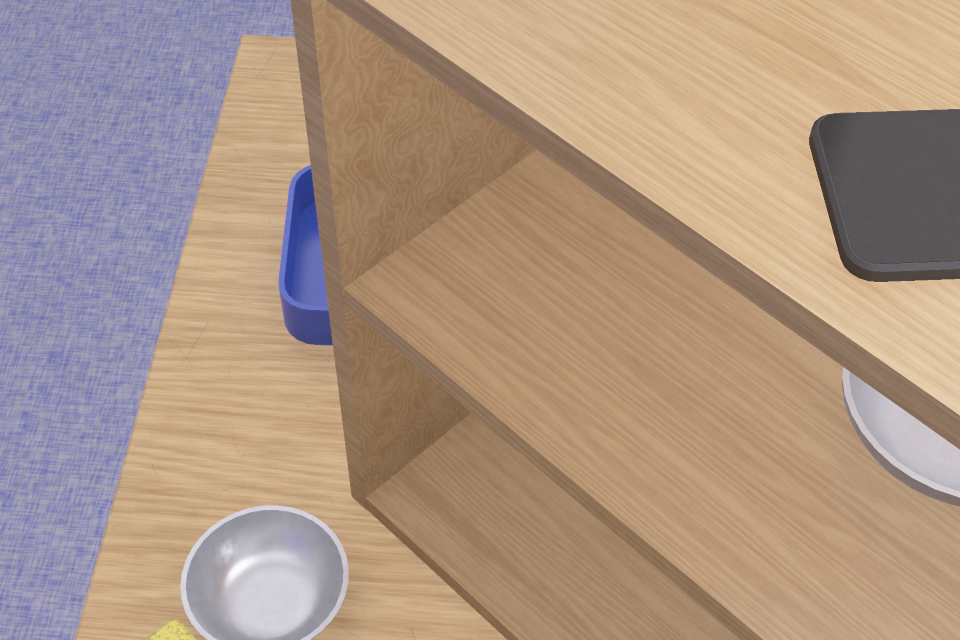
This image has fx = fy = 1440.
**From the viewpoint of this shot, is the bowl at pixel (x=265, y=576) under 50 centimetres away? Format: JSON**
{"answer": false}

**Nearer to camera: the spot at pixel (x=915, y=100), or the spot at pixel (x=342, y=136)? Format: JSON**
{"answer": "spot at pixel (x=915, y=100)"}

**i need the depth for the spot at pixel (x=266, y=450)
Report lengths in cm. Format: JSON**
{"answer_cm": 90.4}

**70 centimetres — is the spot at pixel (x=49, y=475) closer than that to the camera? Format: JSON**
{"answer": false}

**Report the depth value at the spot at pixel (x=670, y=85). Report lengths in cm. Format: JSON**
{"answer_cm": 51.3}

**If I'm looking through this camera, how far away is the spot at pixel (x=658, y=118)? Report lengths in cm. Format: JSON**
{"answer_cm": 50.2}

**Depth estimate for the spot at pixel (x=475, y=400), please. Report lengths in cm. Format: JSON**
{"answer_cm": 67.1}

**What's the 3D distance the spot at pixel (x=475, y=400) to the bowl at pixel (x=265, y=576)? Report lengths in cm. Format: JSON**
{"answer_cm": 24.1}

